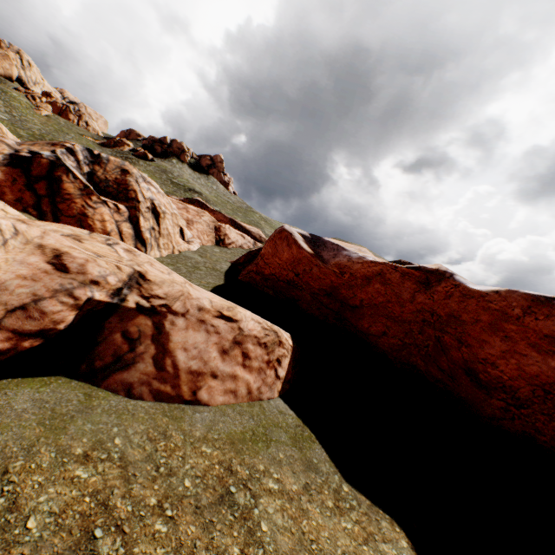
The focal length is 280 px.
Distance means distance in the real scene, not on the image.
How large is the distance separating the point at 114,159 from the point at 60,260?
15.5 meters

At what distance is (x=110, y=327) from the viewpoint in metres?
9.28

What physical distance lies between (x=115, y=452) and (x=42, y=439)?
5.37ft

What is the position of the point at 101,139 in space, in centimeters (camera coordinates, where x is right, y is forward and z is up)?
(-4126, 6488, 3234)

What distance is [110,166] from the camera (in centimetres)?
2014

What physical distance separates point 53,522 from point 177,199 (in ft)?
128

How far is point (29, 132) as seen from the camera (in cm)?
4181

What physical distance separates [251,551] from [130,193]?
2087cm

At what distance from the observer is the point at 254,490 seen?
24.4 feet

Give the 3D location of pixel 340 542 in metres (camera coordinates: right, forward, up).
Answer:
(1.58, 6.98, -6.66)

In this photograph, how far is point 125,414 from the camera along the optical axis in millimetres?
8086

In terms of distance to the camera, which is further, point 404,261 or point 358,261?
point 404,261

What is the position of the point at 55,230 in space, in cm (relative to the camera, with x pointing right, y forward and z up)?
(-915, 1146, 195)

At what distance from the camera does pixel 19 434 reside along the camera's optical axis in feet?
21.0

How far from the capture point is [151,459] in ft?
23.7

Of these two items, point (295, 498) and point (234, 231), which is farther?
point (234, 231)

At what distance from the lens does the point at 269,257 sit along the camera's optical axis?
69.9 feet

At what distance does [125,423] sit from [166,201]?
20.3 m

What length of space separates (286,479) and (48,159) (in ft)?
67.8

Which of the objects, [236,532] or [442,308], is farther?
[442,308]

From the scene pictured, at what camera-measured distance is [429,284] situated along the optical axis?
15242 millimetres

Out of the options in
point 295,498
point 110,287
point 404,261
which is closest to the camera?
point 295,498

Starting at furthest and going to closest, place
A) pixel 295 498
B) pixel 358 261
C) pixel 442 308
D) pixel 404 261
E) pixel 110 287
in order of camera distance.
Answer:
pixel 404 261, pixel 358 261, pixel 442 308, pixel 110 287, pixel 295 498
